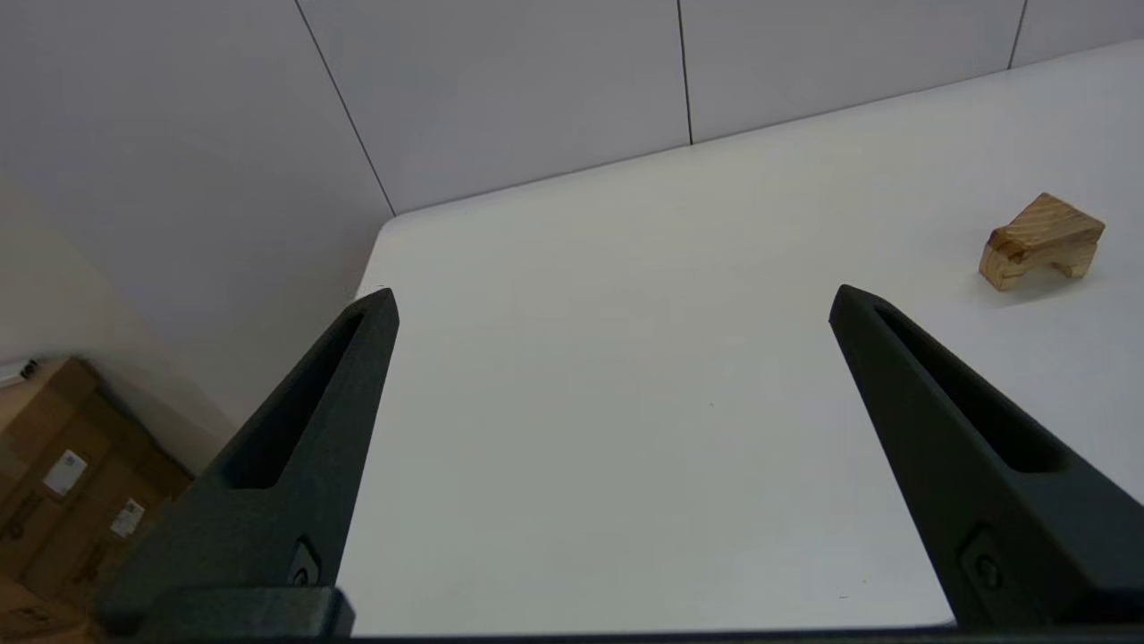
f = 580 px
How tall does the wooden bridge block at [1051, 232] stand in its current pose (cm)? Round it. 5 cm
